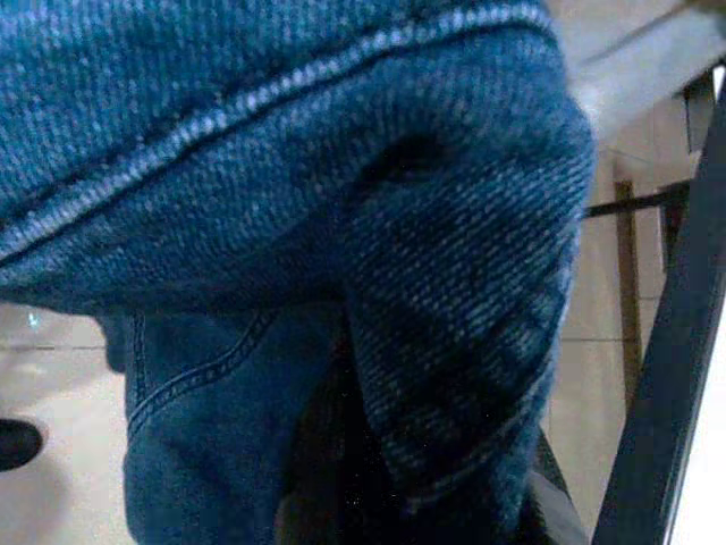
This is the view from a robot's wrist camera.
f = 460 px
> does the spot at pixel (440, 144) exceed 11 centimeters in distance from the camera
No
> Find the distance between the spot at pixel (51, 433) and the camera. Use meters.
0.596 meters
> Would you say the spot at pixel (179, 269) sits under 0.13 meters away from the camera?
Yes
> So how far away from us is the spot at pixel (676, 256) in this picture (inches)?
6.3 inches
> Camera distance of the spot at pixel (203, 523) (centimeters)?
11.3 centimeters
